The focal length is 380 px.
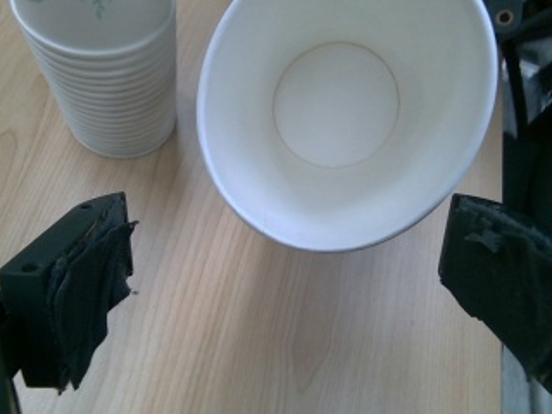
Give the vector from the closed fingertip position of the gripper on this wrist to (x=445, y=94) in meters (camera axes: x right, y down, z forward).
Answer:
(0.049, -0.035, 0.002)

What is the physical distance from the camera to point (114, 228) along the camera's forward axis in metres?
0.084

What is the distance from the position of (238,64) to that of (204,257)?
0.460 feet

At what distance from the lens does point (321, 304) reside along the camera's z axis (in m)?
0.237

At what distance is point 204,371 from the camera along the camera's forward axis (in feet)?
0.680

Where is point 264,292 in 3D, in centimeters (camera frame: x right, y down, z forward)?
(-0.7, 5.3, 23.1)

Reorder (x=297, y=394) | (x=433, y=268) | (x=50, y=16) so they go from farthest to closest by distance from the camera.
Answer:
(x=433, y=268), (x=297, y=394), (x=50, y=16)

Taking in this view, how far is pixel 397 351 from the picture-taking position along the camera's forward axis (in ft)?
0.780

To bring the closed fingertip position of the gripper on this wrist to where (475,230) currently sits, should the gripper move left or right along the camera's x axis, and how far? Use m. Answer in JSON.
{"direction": "right", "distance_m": 0.044}

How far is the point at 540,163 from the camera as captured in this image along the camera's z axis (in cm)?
34.5

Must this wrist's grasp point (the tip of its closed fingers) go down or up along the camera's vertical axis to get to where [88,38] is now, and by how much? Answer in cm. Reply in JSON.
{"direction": "up", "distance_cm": 7.2}

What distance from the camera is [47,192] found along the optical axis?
22.1 cm

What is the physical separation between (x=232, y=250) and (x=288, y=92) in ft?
0.396

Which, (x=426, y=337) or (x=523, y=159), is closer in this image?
(x=426, y=337)

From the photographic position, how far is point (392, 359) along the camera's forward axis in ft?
0.772

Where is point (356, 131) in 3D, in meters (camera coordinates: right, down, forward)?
(0.030, -0.029, 0.146)

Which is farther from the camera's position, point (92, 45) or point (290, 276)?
point (290, 276)

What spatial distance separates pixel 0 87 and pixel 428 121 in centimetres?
26.7

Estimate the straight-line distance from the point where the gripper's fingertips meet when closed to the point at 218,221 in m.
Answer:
0.134

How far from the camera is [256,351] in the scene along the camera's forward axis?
218mm

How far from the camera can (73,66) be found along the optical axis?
0.529 feet

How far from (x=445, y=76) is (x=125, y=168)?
0.195 m

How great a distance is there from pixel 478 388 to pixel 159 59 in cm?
26.9

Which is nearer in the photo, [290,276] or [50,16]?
[50,16]

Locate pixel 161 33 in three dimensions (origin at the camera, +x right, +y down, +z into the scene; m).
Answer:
(-0.053, -0.080, 0.169)

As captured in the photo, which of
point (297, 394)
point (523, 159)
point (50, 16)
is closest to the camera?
point (50, 16)

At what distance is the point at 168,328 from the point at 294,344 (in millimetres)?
75
